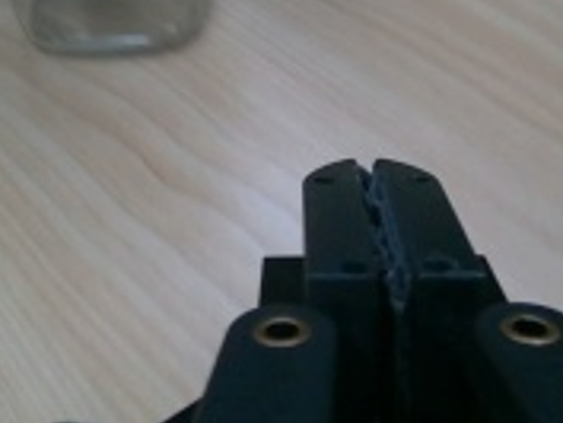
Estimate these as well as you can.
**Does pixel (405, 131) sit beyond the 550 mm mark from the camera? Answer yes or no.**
No

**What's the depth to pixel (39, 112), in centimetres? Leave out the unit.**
25.1

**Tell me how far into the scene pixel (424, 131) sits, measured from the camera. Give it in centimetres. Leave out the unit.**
24.0

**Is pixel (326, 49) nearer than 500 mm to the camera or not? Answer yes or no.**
Yes

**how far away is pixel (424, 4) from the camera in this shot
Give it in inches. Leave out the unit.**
11.1

